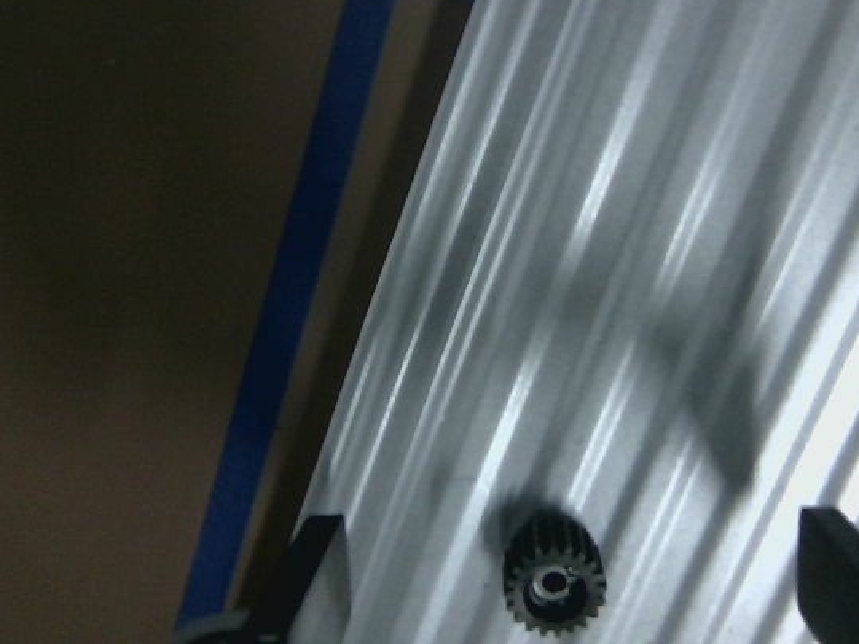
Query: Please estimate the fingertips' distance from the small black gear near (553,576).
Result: 0.4 inches
